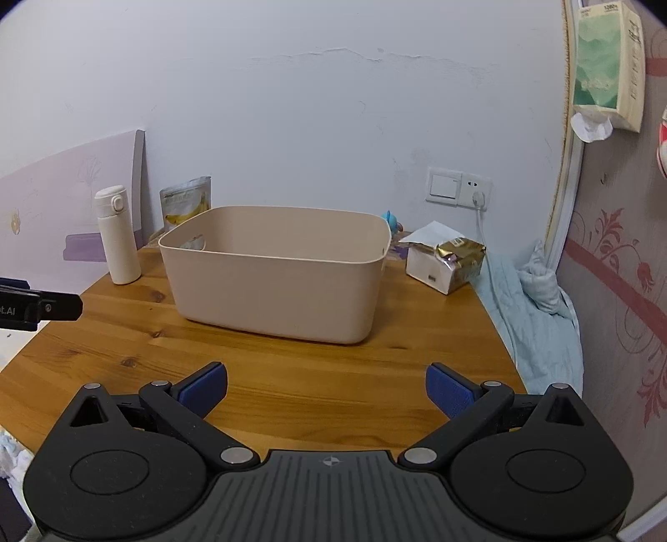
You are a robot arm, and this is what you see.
The vector from the light blue cloth near (x=530, y=309) to pixel (x=318, y=106) has a length of 66.4 cm.
From where the picture was taken, the banana snack pouch near (x=183, y=203) is about 56.9 cm away.
The range from the camera to the beige plastic bin near (x=274, y=284) is 33.2 cm.
Along the camera's viewing axis, pixel (x=361, y=151) is 70.4 cm out.
The light blue cloth near (x=530, y=309) is more remote from the camera than the round wooden table near (x=138, y=346) by 19.3 cm.
The estimated depth of pixel (x=318, y=106) from the camera is 65.3 cm.
Out of pixel (x=380, y=71) and the gold packet near (x=451, y=261), the one further from the camera is pixel (x=380, y=71).
The straight-line distance between the white flask near (x=116, y=236) and the banana snack pouch near (x=183, y=203) is 16.5 cm.
